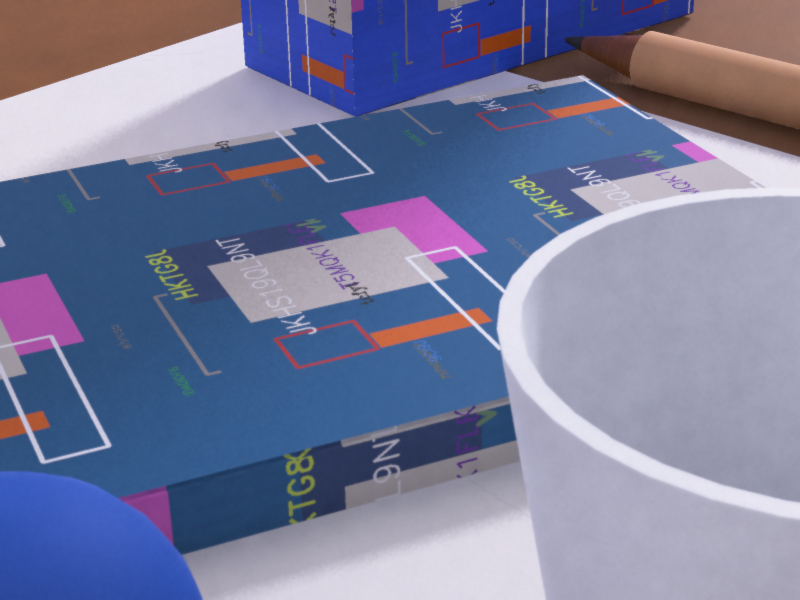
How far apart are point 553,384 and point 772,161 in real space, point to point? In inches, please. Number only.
9.7
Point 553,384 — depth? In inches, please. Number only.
8.9
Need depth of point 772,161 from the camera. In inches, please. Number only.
17.7
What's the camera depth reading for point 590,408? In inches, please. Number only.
9.3
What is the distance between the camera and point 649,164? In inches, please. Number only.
16.2
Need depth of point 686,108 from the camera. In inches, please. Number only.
19.3
